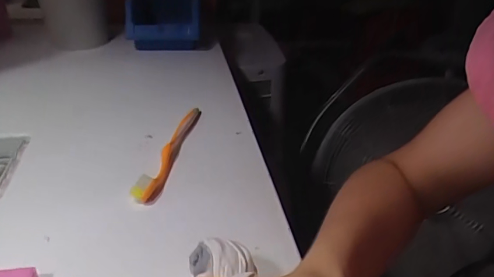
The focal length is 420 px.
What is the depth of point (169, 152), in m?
0.439
